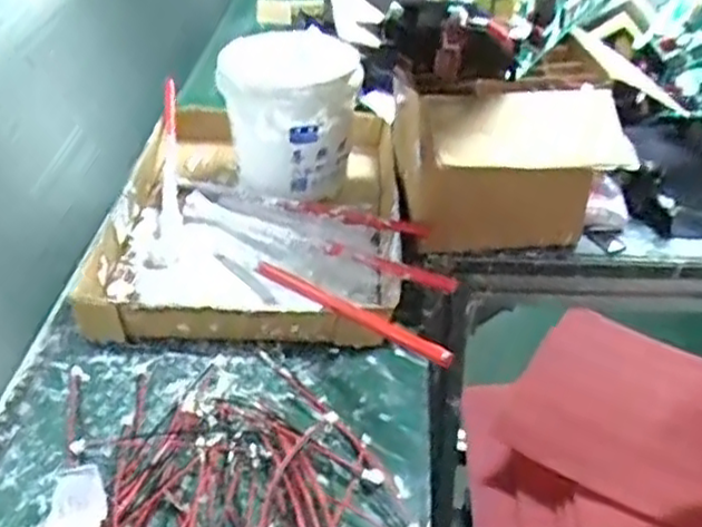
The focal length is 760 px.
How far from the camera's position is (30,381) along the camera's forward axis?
0.529 metres

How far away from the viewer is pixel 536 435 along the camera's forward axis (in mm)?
1018

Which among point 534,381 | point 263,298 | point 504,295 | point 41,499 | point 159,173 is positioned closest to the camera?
point 41,499

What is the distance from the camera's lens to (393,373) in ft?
1.725

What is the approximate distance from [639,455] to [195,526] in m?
0.762

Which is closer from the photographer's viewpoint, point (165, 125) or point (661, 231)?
point (661, 231)

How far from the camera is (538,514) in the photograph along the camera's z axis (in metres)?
0.969

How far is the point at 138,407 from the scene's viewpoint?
1.653 feet

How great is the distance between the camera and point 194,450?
465 mm

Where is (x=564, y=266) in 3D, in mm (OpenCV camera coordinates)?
(174, 3, 625)

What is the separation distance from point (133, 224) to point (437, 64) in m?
0.309

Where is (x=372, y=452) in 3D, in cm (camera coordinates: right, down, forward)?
(1.3, 11.7, 47.0)

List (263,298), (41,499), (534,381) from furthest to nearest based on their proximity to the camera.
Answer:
(534,381) > (263,298) > (41,499)

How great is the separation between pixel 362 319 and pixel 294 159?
0.780 feet

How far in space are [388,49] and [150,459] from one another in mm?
322

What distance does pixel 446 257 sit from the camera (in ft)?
2.086

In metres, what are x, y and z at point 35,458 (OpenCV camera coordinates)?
(-0.196, 0.121, 0.471)

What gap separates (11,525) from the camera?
43.5cm

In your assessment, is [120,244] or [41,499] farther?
[120,244]

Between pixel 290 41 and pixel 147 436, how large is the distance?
387 mm

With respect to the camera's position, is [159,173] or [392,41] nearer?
[392,41]

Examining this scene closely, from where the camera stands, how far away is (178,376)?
1.732 feet

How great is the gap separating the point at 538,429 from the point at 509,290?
440mm
